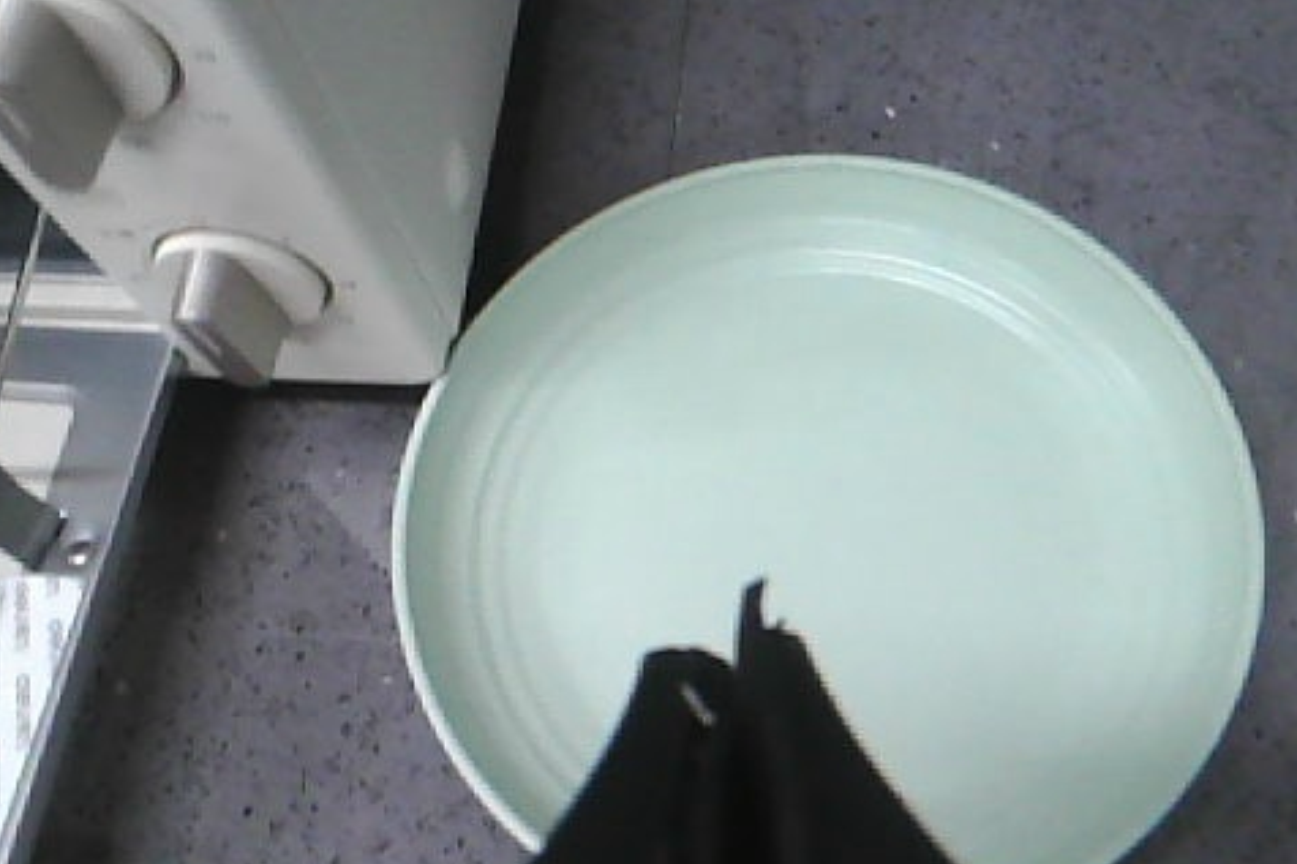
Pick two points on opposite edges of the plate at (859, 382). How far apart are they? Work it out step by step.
Physical size: about 19.4 cm
Opposite edges: (408, 461), (1260, 581)
Size in pixels = sqrt((1260 - 408)^2 + (581 - 461)^2) = 860 px
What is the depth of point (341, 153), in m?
0.254
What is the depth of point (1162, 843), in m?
0.294
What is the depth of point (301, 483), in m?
0.350
